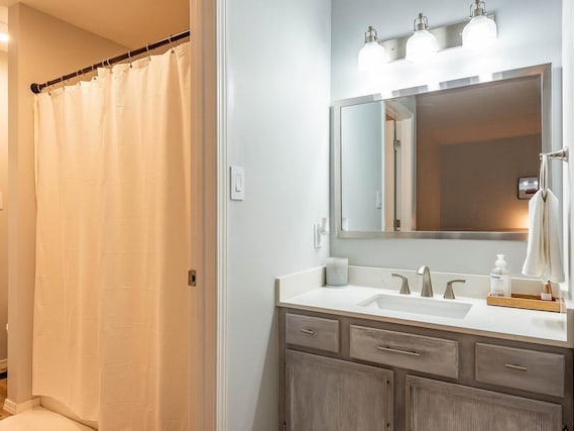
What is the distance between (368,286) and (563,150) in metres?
1.09

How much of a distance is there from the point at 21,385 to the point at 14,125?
5.08 feet

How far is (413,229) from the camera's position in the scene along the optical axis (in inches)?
79.5

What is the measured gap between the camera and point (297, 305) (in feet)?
5.55

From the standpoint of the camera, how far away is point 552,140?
1.70 metres

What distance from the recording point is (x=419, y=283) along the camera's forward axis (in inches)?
78.1

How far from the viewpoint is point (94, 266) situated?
2.09 meters

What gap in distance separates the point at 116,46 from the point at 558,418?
3312mm

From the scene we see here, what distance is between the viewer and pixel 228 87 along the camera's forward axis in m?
1.47

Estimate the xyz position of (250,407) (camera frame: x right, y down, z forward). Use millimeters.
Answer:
(-148, 781, 1574)

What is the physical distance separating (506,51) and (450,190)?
69cm

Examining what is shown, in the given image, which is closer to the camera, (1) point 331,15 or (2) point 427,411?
(2) point 427,411

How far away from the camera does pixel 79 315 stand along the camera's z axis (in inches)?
84.6

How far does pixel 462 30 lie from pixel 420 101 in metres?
0.37

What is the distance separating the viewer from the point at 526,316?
1523 millimetres

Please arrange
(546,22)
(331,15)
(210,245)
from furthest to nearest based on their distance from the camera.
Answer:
(331,15), (546,22), (210,245)

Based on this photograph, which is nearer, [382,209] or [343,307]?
[343,307]

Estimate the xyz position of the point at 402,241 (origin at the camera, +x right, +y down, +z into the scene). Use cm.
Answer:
(61, 14, 206)

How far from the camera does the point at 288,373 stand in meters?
1.71

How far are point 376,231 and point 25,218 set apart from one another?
2.07m

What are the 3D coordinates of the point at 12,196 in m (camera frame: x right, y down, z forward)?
(-1.64, -0.11, 2.30)

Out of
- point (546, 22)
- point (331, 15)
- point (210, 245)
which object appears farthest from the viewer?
point (331, 15)

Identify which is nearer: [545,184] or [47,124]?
[545,184]
